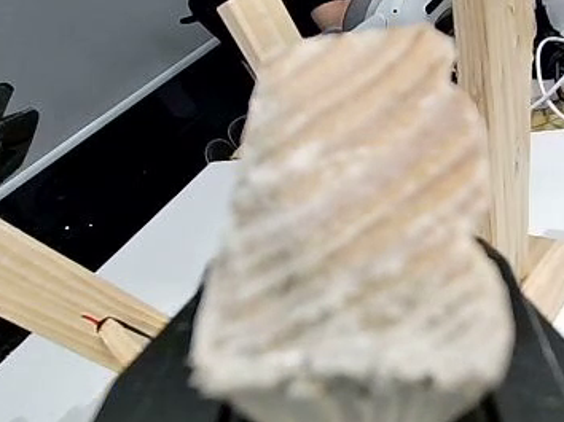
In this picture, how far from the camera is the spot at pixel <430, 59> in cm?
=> 6.7 centimeters
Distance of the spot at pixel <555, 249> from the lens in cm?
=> 27.7 centimeters
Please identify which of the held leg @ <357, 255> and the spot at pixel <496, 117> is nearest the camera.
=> the held leg @ <357, 255>
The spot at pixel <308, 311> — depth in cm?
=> 6.1 centimeters
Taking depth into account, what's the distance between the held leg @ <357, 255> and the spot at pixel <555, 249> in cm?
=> 26.8 centimeters
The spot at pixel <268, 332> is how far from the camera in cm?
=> 6.1 centimeters
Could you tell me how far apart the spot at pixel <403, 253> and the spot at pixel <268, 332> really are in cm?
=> 2.0 centimeters
